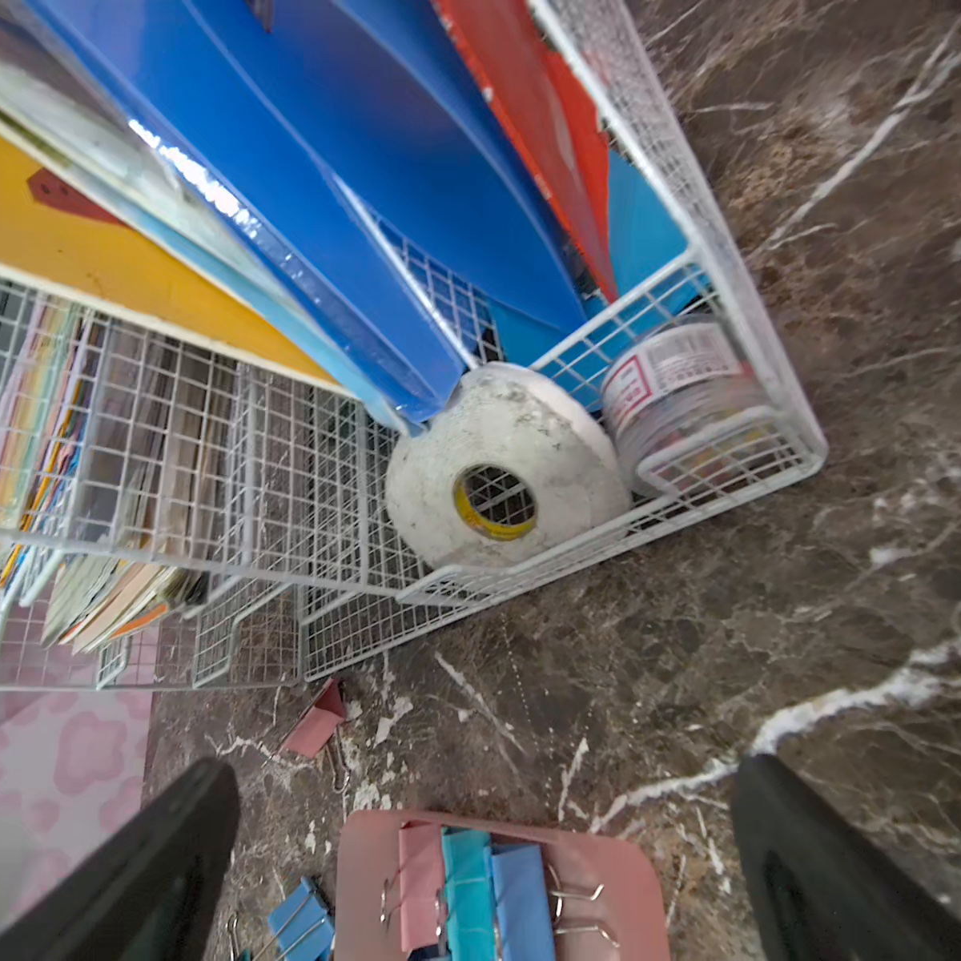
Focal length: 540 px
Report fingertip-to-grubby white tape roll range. 0.151m.
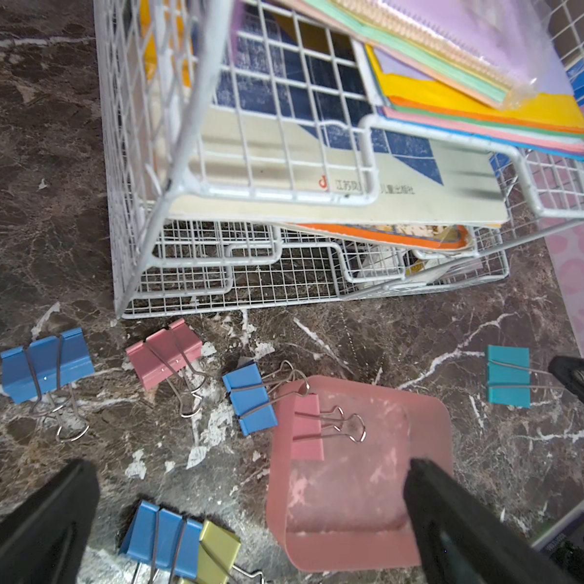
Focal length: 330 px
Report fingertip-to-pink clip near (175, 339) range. 0.169m.
